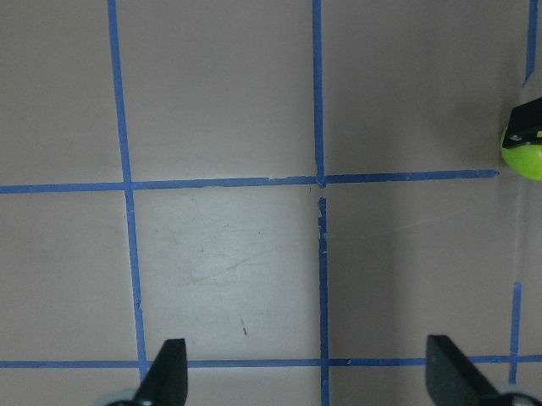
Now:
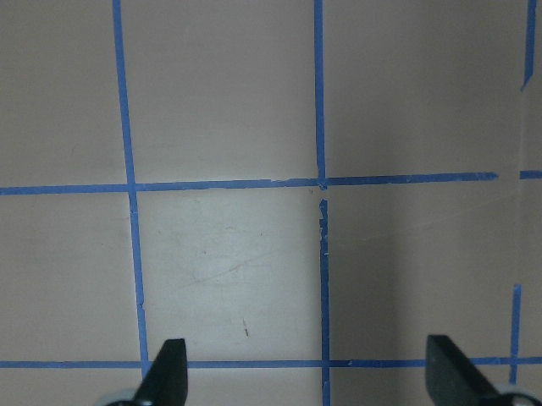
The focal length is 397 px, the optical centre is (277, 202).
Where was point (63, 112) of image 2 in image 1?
[57, 110]
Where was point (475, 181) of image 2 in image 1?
[475, 178]
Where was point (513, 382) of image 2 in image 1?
[513, 382]
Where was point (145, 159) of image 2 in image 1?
[141, 157]
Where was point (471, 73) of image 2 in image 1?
[471, 69]
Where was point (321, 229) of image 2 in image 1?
[319, 227]
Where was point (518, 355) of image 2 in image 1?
[518, 353]
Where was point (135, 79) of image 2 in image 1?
[131, 76]
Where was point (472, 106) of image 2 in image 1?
[473, 102]
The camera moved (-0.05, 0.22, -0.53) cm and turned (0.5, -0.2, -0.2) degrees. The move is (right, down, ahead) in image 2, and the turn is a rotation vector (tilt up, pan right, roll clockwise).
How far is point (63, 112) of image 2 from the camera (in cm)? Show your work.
Match in image 1: (57, 110)
Lens distortion: small
With the camera's turn undone = (57, 110) rotated by (-0.5, 0.2, 0.2) degrees = (60, 113)
Shift in x = 60 - 63 = -3 px, too small to triangulate
Depth ≈ 48.5 cm
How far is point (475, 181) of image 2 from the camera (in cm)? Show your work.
Match in image 1: (475, 178)
Lens distortion: small
With the camera's turn undone = (475, 178) rotated by (-0.5, 0.2, 0.2) degrees = (477, 182)
Shift in x = 477 - 475 = 2 px, too small to triangulate
Depth ≈ 48.1 cm
